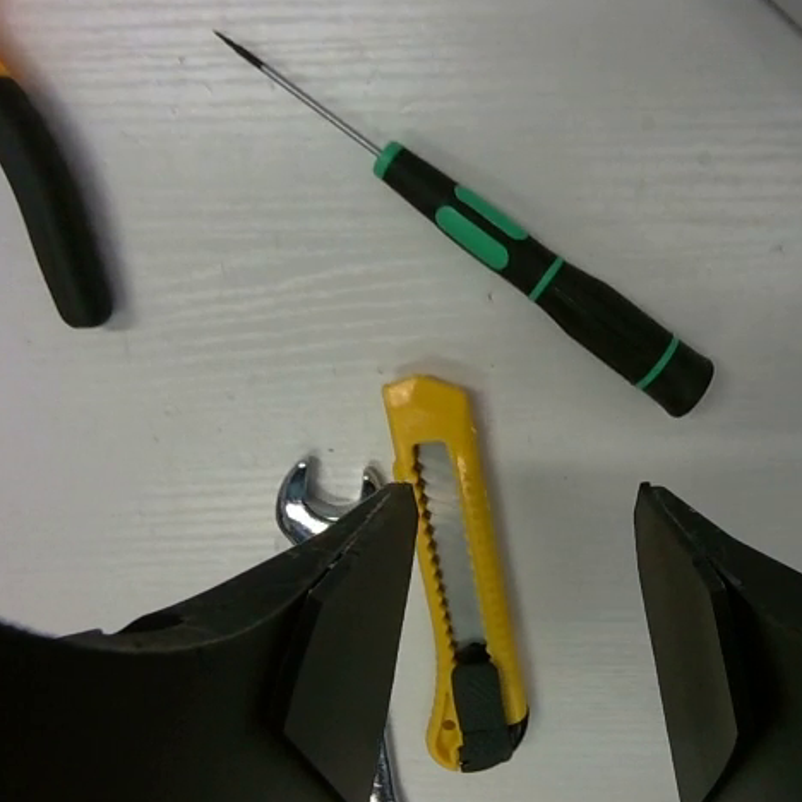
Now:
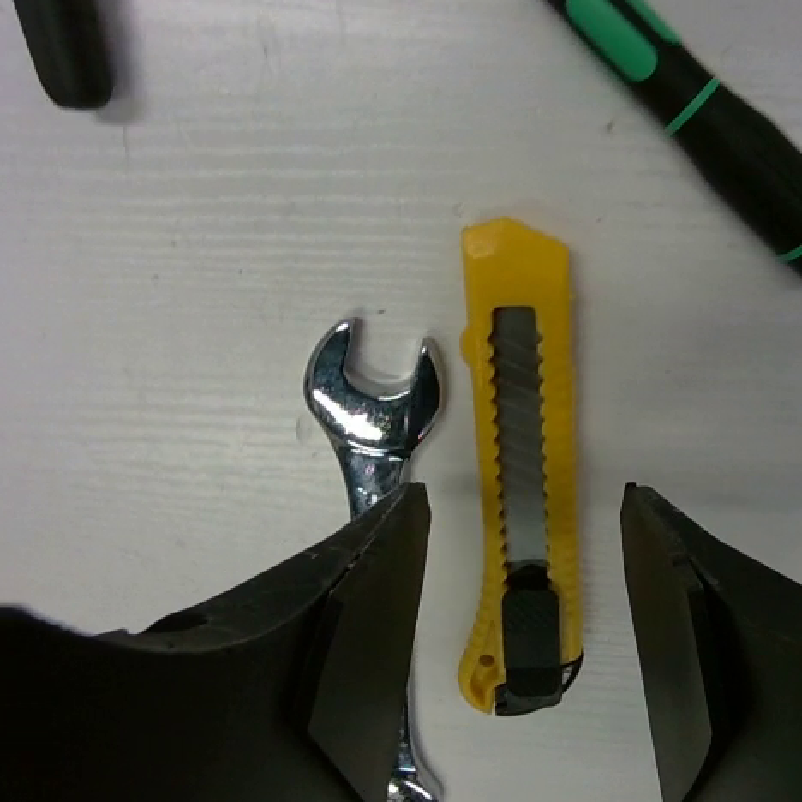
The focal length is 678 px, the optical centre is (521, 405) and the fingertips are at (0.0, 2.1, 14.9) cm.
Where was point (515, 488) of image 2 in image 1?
[451, 583]
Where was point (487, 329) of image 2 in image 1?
[411, 461]
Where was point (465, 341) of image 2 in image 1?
[396, 471]
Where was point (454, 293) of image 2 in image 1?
[384, 434]
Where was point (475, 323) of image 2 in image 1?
[401, 456]
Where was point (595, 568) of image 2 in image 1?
[528, 642]
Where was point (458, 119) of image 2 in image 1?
[371, 303]
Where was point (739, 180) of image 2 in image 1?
[588, 333]
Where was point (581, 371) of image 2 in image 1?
[490, 488]
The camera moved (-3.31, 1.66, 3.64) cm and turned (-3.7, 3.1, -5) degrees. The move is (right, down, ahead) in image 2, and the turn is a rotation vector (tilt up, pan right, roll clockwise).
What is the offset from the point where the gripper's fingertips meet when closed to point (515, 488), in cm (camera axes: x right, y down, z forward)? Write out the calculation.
In image 1: (451, 583)
Lens distortion: small
With the camera's turn undone = (451, 583) rotated by (3.7, -3.1, 5) degrees = (402, 530)
Disparity in x = 402 - 515 = -113 px
Pixels from centre = 402 - 521 = -119 px
Depth = (focal length * move right - pixels from centre * move ahead) / disparity = (678 * (-3.31) - (-119) * 3.64) / (-113) = (-2244.18 - (-433.16)) / (-113) = -1811.02 / (-113) = 16.0 cm
Right of the camera = (x - centre x) * depth / focal length = (515 - 521) * 16.0 / 678 = -0.1 cm
Down from the camera = (y - centre y) * depth / focal length = (488 - 405) * 16.0 / 678 = 2.0 cm
From the fingertips = (right, down, depth) - fingertips = (-0.1, 2.0, 16.0) - (0.0, 2.1, 14.9) = (-0.1, -0.1, 1.1) cm
Between the fingers? maybe
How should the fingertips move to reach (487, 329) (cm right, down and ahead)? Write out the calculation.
In image 1: (411, 461)
Lens distortion: small
With the camera's turn undone = (411, 461) rotated by (3.7, -3.1, 5) degrees = (371, 406)
Disparity in x = 371 - 487 = -116 px
Pixels from centre = 371 - 521 = -150 px
Depth = (focal length * move right - pixels from centre * move ahead) / disparity = (678 * (-3.31) - (-150) * 3.64) / (-116) = (-2244.18 - (-546)) / (-116) = -1698.18 / (-116) = 14.6 cm
Right of the camera = (x - centre x) * depth / focal length = (487 - 521) * 14.6 / 678 = -0.7 cm
Down from the camera = (y - centre y) * depth / focal length = (329 - 405) * 14.6 / 678 = -1.6 cm
From the fingertips = (right, down, depth) - fingertips = (-0.7, -1.6, 14.6) - (0.0, 2.1, 14.9) = (-0.7, -3.7, -0.3) cm
Between the fingers? no
